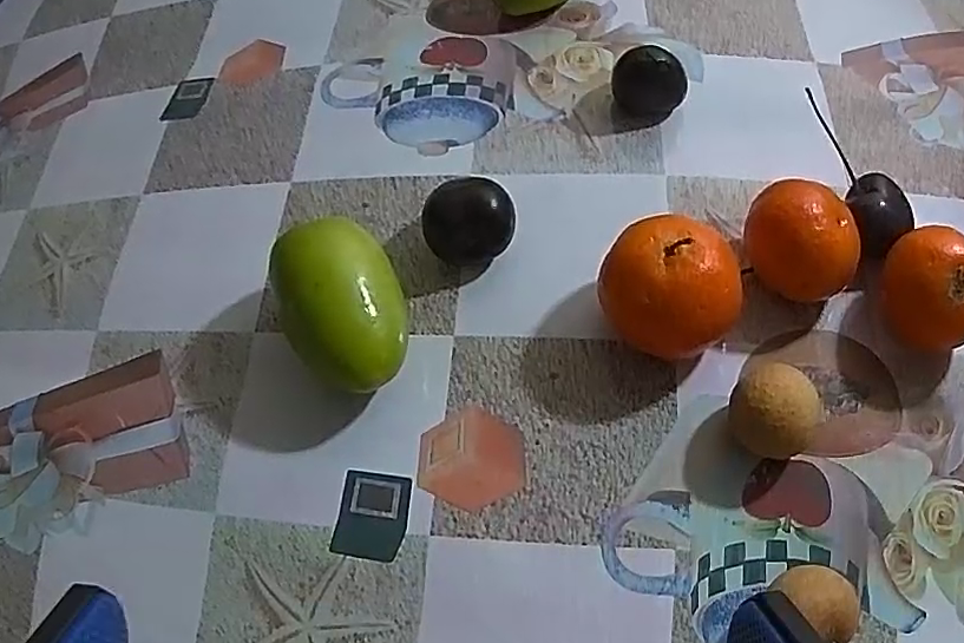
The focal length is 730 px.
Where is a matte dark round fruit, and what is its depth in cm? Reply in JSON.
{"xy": [470, 210], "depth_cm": 21.3}
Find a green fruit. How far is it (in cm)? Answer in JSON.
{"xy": [333, 280], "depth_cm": 19.9}
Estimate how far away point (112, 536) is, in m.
0.218
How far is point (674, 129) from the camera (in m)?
0.236
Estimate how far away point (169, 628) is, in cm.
20.2
